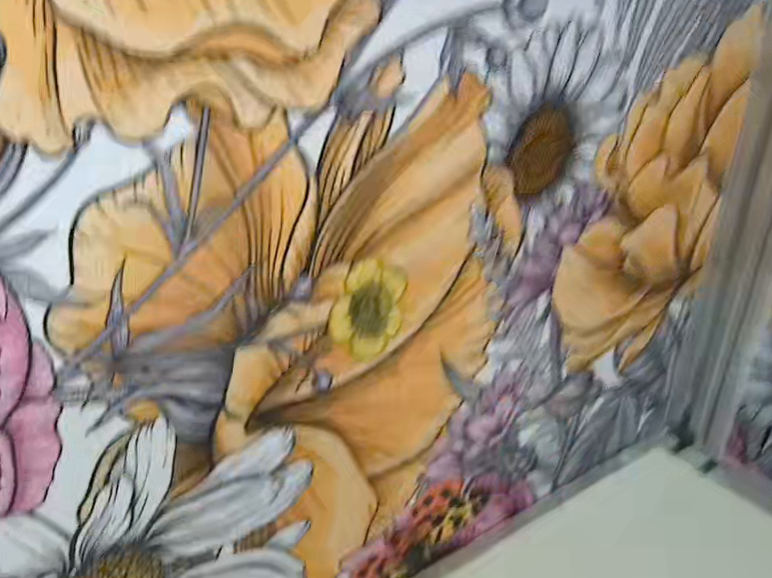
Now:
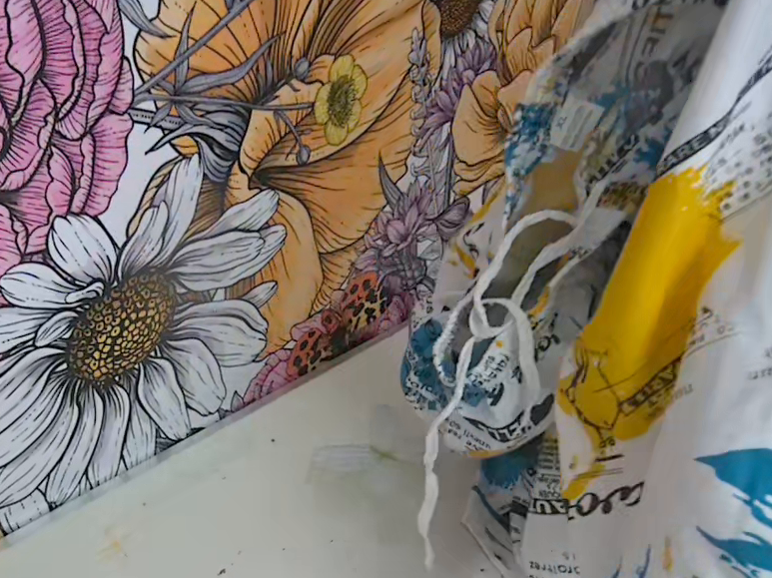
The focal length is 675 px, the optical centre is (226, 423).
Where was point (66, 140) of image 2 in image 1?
out of view
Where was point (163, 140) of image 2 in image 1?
[109, 413]
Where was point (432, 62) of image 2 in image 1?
[508, 232]
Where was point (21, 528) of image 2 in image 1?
out of view
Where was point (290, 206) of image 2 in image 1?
[313, 438]
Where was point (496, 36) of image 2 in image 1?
[609, 177]
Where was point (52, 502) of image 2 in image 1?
out of view
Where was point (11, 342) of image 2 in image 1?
out of view
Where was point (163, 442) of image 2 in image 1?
out of view
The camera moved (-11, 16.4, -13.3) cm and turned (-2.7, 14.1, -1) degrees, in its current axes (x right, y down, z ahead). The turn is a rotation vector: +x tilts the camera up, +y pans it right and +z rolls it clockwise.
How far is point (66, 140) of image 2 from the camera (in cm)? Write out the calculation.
Same point in image 1: out of view, so can't triangulate
Depth by eye ~ 44.0 cm
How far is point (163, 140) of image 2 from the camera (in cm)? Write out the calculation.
Same point in image 1: (109, 413)
Lens distortion: small, but non-square pixels can throw off triangulation
Depth by eye ~ 48.1 cm
